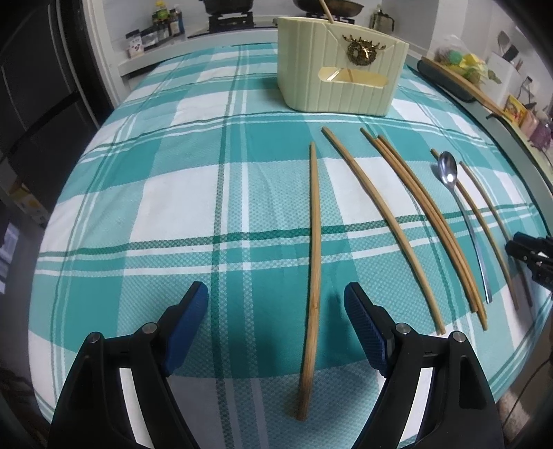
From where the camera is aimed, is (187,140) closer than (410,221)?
No

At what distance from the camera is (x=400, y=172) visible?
18.4 cm

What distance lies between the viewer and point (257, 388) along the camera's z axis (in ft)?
0.33

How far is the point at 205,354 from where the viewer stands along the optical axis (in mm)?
109

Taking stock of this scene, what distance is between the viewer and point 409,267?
13.7 cm

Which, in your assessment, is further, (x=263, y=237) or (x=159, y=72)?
(x=159, y=72)

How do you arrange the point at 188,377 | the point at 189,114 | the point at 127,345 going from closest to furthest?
the point at 127,345, the point at 188,377, the point at 189,114

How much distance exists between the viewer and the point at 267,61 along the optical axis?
1.218ft

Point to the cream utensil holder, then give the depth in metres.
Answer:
(340, 79), 0.203 metres

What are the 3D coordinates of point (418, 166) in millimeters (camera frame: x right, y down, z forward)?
(164, -71, 197)

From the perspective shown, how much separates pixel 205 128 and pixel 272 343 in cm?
23.1

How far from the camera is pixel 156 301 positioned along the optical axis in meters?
0.12

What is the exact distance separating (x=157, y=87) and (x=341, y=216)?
452 millimetres

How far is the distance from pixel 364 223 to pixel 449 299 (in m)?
0.10

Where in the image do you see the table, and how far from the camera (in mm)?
[114, 193], 176 mm

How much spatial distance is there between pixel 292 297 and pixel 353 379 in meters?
0.07

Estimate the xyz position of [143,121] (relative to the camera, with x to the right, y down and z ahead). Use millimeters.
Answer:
(-199, -163, 249)

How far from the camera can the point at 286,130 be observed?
0.22 meters

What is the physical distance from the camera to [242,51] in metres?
0.44
